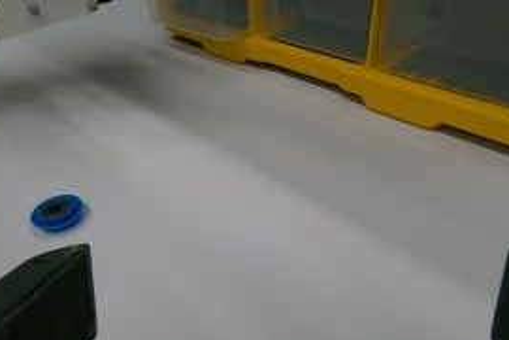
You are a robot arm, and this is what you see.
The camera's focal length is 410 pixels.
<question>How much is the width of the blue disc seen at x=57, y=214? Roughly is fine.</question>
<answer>About 3 centimeters, judging by the image.</answer>
